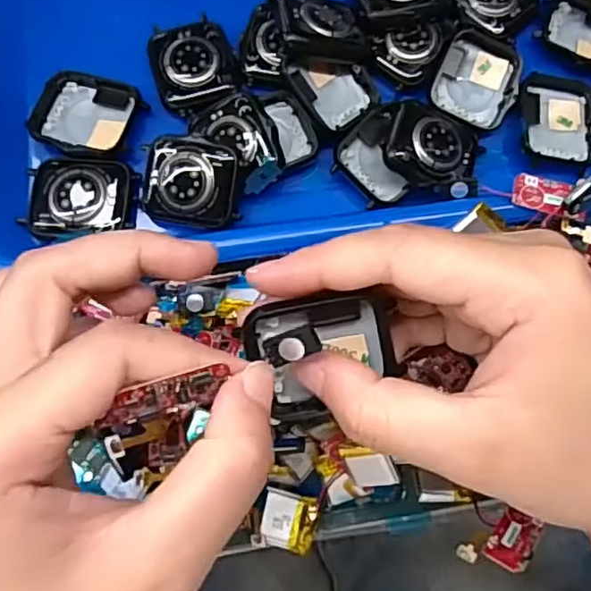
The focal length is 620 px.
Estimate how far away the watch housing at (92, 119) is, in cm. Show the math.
Endpoints: (40, 94), (128, 135)
Actual size: about 4.2 cm
Size in pixels = sqrt((128 - 40)^2 + (135 - 94)^2) = 97 px
Distance from the camera = focal length * actual size / size in pixels = 620 * 4.2 / 97 = 26.8 cm
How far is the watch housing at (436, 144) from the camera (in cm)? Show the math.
Endpoints: (384, 145), (478, 144)
Actual size: about 4.0 cm
Size in pixels = sqrt((478 - 384)^2 + (145 - 144)^2) = 94 px
Distance from the camera = focal length * actual size / size in pixels = 620 * 4.0 / 94 = 26.4 cm
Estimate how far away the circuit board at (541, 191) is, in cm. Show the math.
Endpoints: (513, 182), (569, 195)
Actual size: about 2.3 cm
Size in pixels = sqrt((569 - 513)^2 + (195 - 182)^2) = 57 px
Distance from the camera = focal length * actual size / size in pixels = 620 * 2.3 / 57 = 25.0 cm
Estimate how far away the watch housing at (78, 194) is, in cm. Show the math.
Endpoints: (28, 201), (134, 200)
Actual size: about 4.4 cm
Size in pixels = sqrt((134 - 28)^2 + (201 - 200)^2) = 106 px
Distance from the camera = focal length * actual size / size in pixels = 620 * 4.4 / 106 = 25.7 cm
